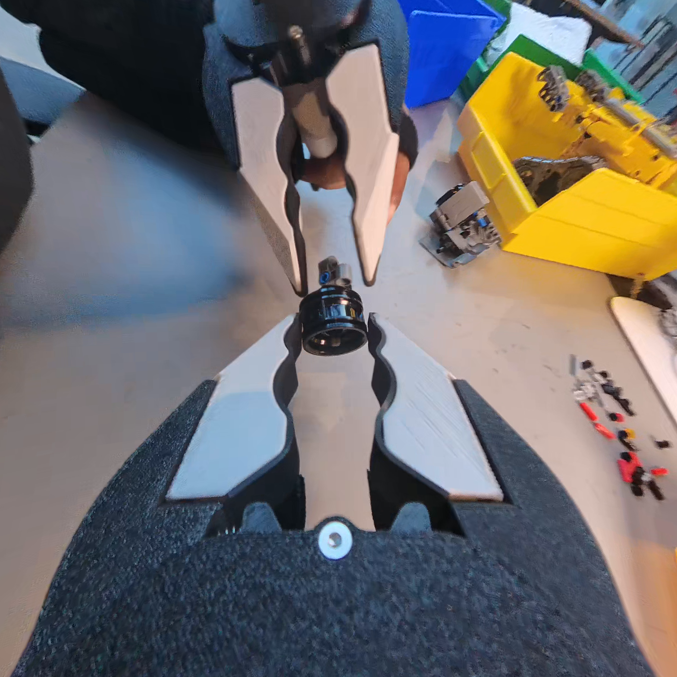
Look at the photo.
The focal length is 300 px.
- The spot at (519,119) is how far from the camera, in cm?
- 39.7 cm
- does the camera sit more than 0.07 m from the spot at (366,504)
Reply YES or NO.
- YES
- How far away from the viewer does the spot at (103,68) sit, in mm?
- 241 mm
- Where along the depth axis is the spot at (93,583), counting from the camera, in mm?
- 48 mm
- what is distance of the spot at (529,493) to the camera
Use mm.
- 62 mm
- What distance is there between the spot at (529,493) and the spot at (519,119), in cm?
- 49.9 cm
